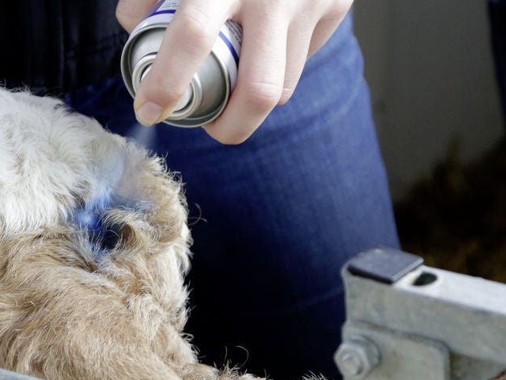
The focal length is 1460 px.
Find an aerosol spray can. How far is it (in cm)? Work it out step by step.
Location: (205, 78)
Opposite edges: (147, 15), (223, 108)
Size in pixels = √((223 - 147)² + (108 - 15)²) = 120 px
True size ≈ 5.7 cm
Distance = focal length · true size / size in pixels = 1460 · 5.7 / 120 = 69.3 cm
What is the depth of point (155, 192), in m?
0.844
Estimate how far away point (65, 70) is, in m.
0.945
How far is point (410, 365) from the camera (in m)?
0.520
